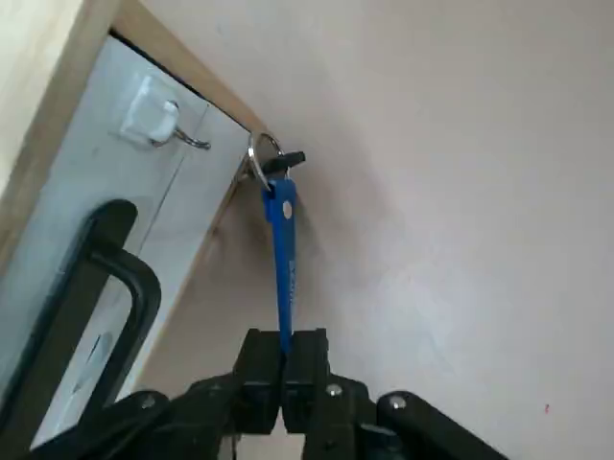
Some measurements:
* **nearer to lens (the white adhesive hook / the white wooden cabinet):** white adhesive hook
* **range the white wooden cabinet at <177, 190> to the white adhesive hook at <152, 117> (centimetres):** 6.5
